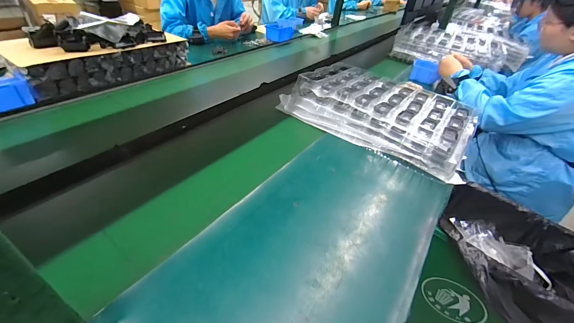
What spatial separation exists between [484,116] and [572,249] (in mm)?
461

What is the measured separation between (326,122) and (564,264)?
2.606 ft

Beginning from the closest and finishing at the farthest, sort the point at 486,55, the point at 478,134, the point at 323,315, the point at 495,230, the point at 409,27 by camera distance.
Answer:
1. the point at 323,315
2. the point at 495,230
3. the point at 478,134
4. the point at 486,55
5. the point at 409,27

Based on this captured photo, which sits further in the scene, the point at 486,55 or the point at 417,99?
the point at 486,55

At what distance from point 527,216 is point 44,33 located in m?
1.535

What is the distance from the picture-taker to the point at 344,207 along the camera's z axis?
56.6 cm

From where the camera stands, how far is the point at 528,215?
0.810 m

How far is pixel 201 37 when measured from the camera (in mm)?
1242

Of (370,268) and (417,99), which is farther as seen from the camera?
(417,99)

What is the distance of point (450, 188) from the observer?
2.109ft

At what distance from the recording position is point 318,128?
79.7 cm

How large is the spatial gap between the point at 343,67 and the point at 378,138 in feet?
1.282

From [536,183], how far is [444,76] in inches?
19.92

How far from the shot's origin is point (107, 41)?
805mm

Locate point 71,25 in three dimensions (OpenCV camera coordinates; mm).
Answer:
(-651, -410, 796)

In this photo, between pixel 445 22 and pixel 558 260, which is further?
pixel 445 22

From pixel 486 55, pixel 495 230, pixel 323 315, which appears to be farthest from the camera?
pixel 486 55

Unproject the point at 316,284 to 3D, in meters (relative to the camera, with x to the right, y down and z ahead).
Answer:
(0.048, 0.199, 0.426)

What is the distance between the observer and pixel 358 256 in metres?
0.477

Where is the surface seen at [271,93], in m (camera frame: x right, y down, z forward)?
(-0.056, -0.253, 0.983)

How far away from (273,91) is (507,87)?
1.043 m

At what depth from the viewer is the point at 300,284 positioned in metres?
0.422

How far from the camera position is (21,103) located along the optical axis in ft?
2.167
